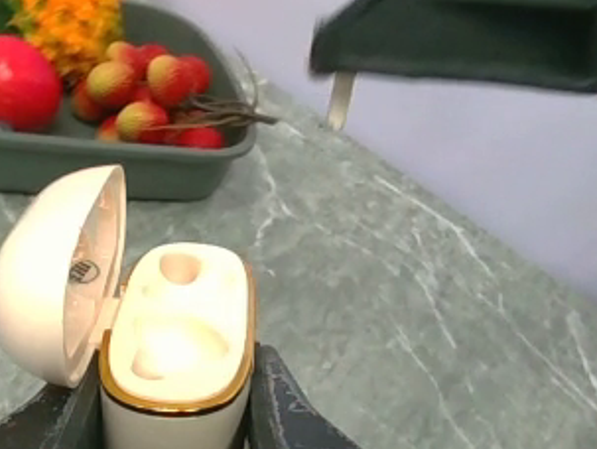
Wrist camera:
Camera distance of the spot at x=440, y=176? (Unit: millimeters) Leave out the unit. 841
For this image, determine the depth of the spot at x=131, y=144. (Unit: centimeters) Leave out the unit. 55.4
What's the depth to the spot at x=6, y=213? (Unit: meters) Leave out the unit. 0.543
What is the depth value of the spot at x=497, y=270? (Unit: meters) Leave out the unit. 0.732
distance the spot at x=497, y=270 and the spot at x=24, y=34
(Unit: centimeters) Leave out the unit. 46.8
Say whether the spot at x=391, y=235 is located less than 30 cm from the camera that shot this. no
